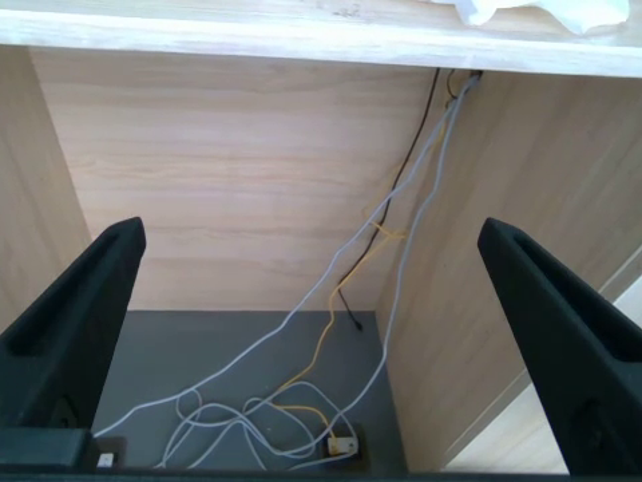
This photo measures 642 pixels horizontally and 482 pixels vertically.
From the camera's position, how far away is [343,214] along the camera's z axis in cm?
98.9

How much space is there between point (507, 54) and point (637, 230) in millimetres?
290

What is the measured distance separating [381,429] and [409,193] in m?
0.55

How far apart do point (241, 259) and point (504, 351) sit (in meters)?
0.62

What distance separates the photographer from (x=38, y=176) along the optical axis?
2.355 ft

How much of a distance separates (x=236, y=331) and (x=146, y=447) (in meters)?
0.34

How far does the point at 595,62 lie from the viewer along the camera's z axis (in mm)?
291

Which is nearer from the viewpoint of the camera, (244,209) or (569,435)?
(569,435)

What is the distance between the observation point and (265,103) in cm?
78.5

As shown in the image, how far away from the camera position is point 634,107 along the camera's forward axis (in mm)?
464

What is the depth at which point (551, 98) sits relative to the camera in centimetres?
57.3

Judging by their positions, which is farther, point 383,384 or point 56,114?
point 383,384

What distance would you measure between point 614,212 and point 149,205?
2.611ft

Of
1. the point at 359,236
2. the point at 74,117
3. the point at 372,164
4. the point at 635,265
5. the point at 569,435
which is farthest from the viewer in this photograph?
the point at 359,236

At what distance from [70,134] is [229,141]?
292 mm

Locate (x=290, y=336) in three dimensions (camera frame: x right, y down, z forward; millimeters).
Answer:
(-82, 254, 1156)

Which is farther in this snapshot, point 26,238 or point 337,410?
point 337,410

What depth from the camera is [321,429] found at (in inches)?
40.32

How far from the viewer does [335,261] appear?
1.09 meters

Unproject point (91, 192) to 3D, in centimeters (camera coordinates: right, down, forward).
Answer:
(-47.5, -10.0, 87.3)

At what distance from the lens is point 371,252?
1072mm

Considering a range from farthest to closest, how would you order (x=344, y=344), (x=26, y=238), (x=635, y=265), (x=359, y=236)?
(x=344, y=344) > (x=359, y=236) > (x=26, y=238) > (x=635, y=265)

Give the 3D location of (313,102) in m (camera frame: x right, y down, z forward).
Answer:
(-0.015, -0.246, 0.794)
